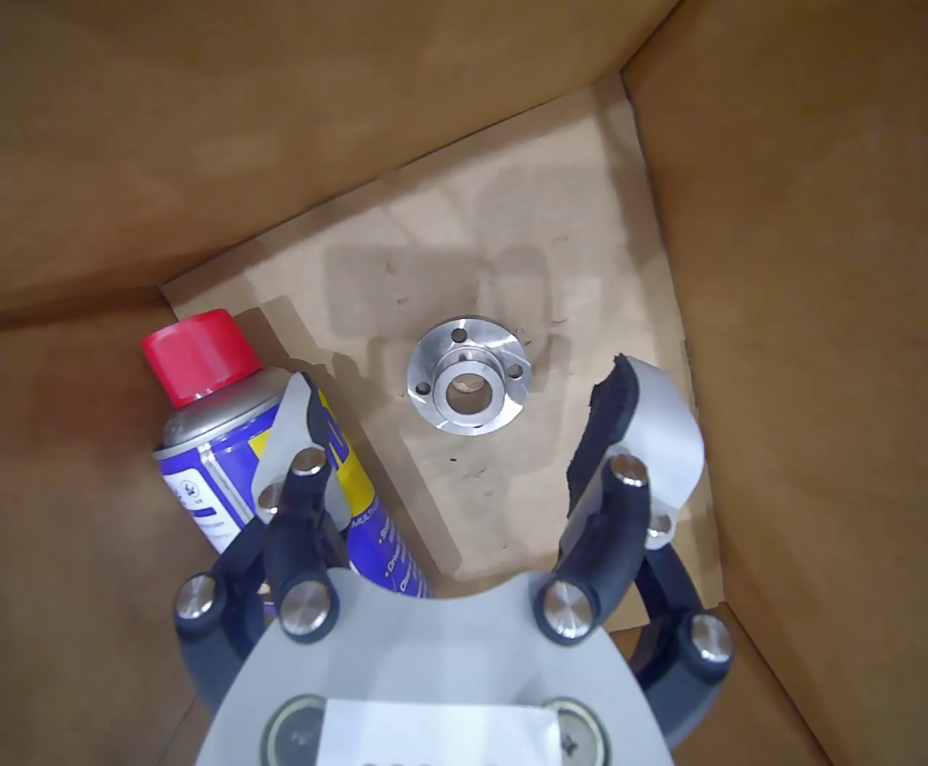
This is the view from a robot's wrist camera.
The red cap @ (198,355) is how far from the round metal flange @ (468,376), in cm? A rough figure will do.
approx. 10 cm
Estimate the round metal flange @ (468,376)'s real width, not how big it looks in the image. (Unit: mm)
approx. 54 mm
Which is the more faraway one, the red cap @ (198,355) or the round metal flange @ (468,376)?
the round metal flange
